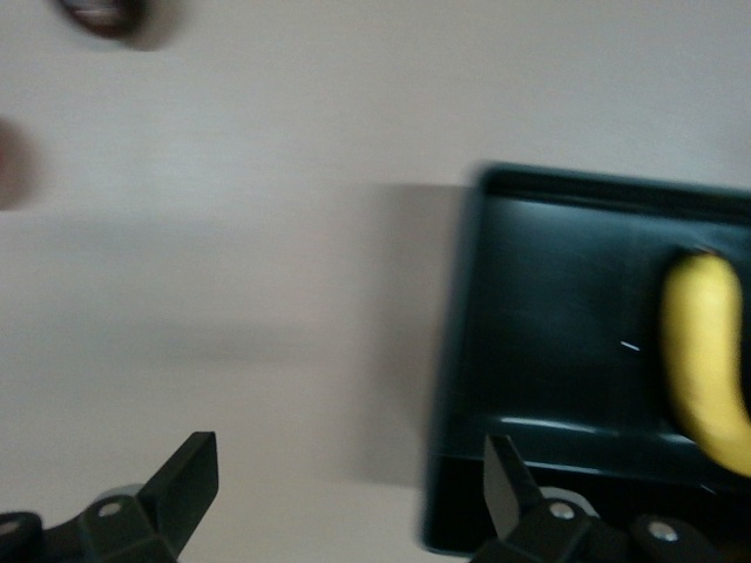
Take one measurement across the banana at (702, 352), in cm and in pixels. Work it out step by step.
True size: about 15.5 cm
Edges: (696, 255), (709, 459)
Apparent size = sqrt((709 - 696)^2 + (459 - 255)^2) = 204 px
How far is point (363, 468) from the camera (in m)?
0.391
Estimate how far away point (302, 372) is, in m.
0.376
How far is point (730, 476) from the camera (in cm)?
37.3
